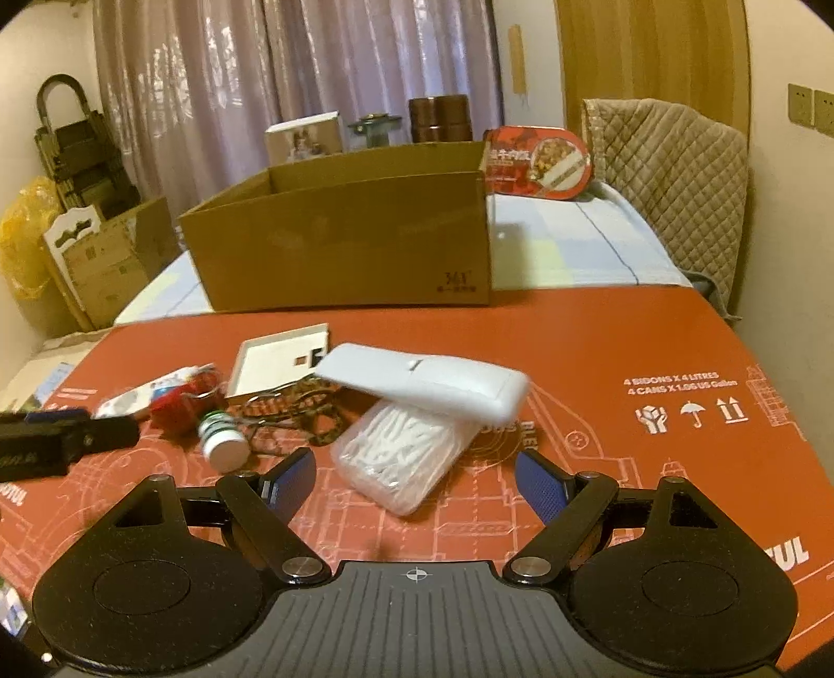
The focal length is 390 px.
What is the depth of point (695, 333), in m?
0.29
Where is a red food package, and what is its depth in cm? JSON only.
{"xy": [528, 161], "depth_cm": 59.4}
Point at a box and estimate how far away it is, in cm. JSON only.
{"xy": [375, 227], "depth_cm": 33.0}
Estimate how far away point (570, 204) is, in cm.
58.2
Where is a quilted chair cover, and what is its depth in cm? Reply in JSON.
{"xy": [676, 163], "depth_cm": 58.3}
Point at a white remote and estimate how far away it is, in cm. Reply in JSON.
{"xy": [444, 385], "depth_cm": 21.4}
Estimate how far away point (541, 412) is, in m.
0.25
